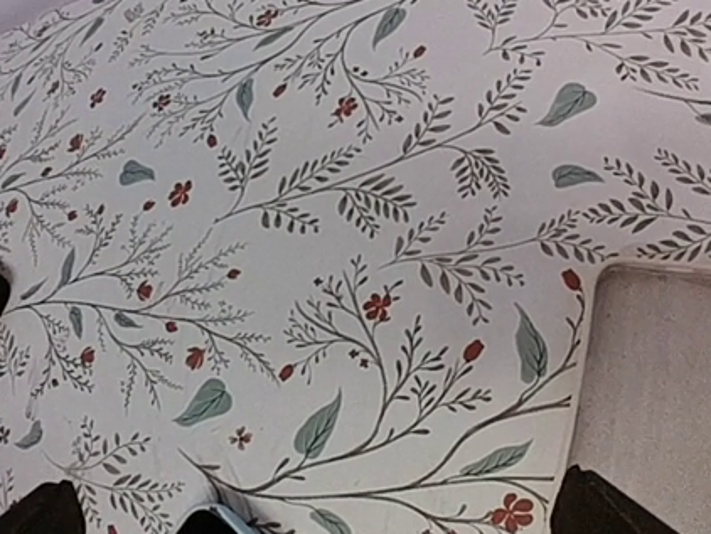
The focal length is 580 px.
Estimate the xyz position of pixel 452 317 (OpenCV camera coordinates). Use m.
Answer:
(0.041, 0.021, 0.241)

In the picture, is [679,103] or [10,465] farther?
[10,465]

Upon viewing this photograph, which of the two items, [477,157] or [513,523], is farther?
[477,157]

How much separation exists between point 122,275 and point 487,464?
22.5 centimetres

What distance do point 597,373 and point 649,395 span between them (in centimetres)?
2.3

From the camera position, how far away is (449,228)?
0.256 metres

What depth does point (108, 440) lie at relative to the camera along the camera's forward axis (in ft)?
0.914

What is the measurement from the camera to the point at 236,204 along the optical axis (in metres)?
0.303

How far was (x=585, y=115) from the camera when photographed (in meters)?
0.250

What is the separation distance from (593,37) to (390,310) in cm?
17.3

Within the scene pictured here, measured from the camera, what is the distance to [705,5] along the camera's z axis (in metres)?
0.244

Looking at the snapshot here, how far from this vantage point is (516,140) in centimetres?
25.9

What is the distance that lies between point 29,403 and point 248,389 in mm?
158

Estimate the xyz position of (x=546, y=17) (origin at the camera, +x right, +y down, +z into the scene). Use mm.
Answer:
(104, -131, 276)

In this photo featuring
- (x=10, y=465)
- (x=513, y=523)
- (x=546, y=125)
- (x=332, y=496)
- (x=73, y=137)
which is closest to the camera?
(x=513, y=523)

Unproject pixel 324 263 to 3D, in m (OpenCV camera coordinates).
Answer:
(-0.015, -0.002, 0.272)

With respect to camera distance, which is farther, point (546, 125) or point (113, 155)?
point (113, 155)

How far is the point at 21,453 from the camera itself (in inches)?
11.68

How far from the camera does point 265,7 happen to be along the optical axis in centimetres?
35.6

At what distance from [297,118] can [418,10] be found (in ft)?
0.313

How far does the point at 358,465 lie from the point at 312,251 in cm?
10.3

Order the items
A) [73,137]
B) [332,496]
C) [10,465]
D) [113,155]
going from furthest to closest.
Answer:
[73,137], [113,155], [10,465], [332,496]

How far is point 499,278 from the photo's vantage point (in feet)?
0.788
